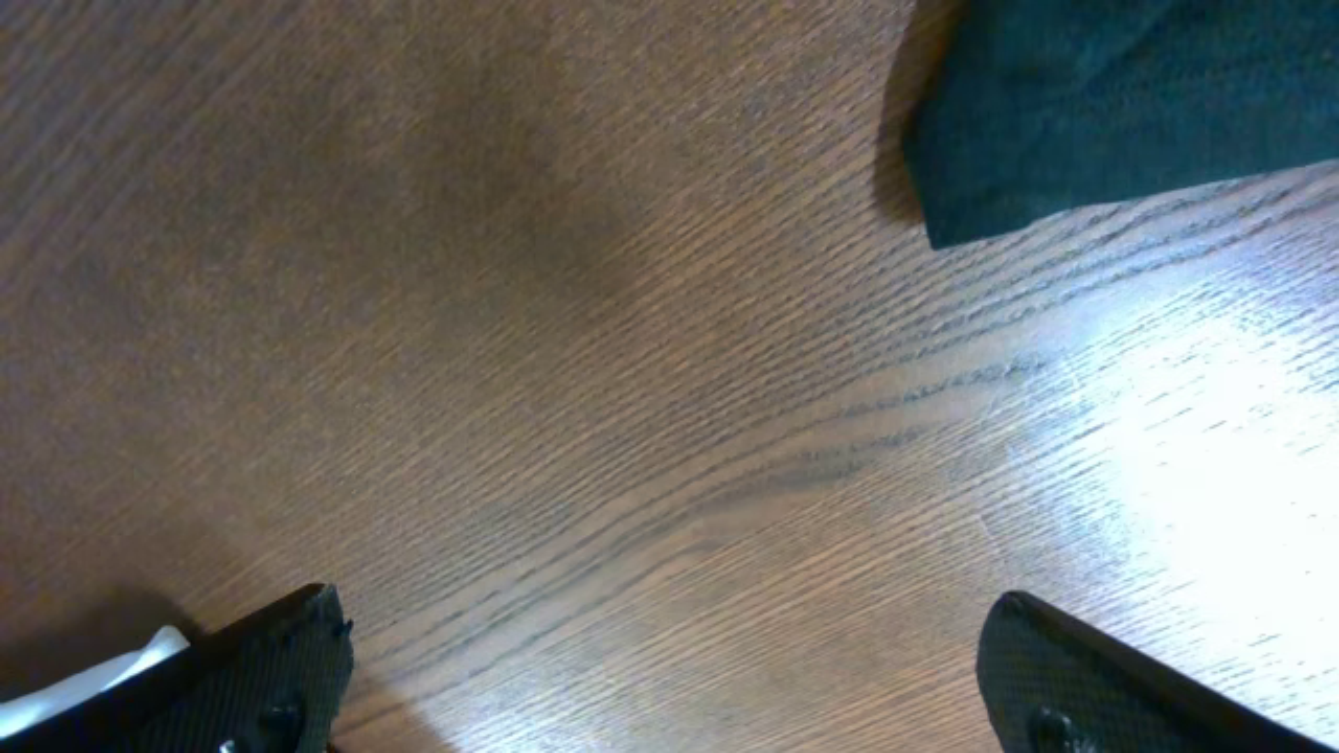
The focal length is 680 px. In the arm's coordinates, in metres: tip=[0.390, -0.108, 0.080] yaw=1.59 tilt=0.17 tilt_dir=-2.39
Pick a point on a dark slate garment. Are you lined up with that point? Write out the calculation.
Dark slate garment: pixel (1109, 101)
Where the gripper would land: (702, 406)
Error right in the image ≈ 0.083 m
Error up in the image ≈ 0.074 m
Image right, in the arm's axes = (cos(yaw), sin(yaw)) = (cos(1.59), sin(1.59)) = (-0.019, 1.000)
Image up, in the arm's axes = (-sin(yaw), cos(yaw)) = (-1.000, -0.019)
Move = error right · image right + error up · image up = 0.083 · (-0.019, 1.000) + 0.074 · (-1.000, -0.019) = (-0.076, 0.082) m
Target = tip + move = (0.390, -0.108) + (-0.076, 0.082) = (0.314, -0.026) m
Distance to move = √((-0.076)² + 0.082²) = 0.112 m
Lined up (within 0.02 m)? 0.112 ≥ 0.02, so no
